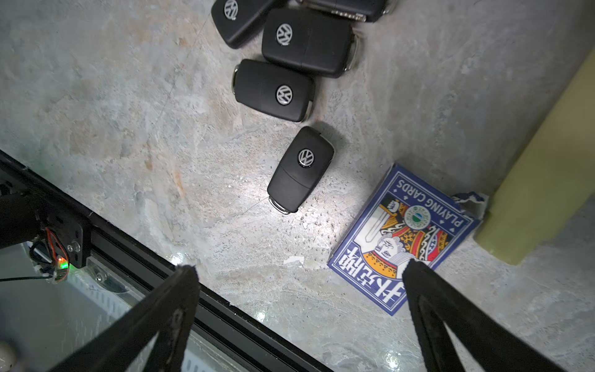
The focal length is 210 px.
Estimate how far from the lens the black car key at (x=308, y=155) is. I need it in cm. The depth is 16.4 cm.
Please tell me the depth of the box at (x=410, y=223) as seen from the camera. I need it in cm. Somewhere near 14.4 cm.
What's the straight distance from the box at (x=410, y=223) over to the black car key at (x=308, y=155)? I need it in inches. Around 3.3 in, point to point.
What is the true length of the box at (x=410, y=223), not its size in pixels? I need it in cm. About 8.7 cm.
